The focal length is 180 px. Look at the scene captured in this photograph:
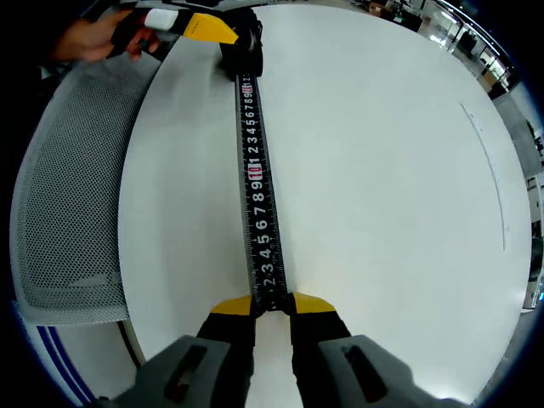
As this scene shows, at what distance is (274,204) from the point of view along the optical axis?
0.119 metres

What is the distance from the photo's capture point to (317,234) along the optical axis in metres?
0.129

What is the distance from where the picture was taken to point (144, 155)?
0.515ft

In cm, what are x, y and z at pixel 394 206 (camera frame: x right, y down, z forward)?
(10.3, -0.4, 13.0)

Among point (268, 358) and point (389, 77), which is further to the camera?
point (389, 77)

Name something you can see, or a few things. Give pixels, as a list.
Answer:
- case [242,47]

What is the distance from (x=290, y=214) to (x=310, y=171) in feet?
0.130

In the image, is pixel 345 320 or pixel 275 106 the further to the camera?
pixel 275 106

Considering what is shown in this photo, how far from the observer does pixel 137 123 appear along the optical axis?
0.174 meters

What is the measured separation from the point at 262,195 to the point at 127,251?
0.498 ft

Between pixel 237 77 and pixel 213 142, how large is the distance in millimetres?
82

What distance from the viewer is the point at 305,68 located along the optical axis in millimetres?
175

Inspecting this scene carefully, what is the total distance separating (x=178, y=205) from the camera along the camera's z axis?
140 mm

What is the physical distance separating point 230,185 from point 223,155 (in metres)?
0.030

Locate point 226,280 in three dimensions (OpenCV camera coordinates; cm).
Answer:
(-3.7, 5.3, 12.5)

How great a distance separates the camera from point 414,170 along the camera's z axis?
0.450 feet

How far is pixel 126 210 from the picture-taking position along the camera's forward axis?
14.3cm

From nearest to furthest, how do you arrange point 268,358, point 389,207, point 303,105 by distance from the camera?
point 268,358 → point 389,207 → point 303,105
